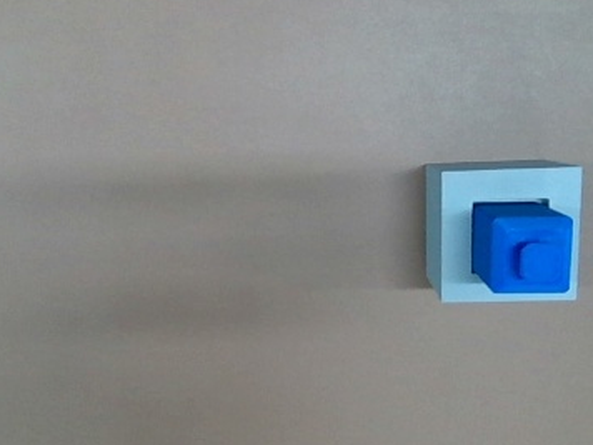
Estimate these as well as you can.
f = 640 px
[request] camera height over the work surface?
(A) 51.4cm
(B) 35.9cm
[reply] (A) 51.4cm
